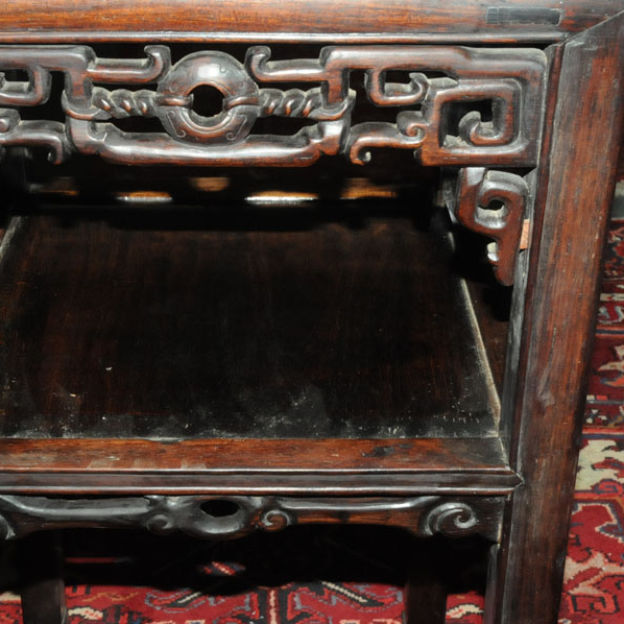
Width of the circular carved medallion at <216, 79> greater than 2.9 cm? yes
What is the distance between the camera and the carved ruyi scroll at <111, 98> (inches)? 39.4 in
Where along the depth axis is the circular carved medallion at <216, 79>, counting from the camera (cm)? 99.4 cm
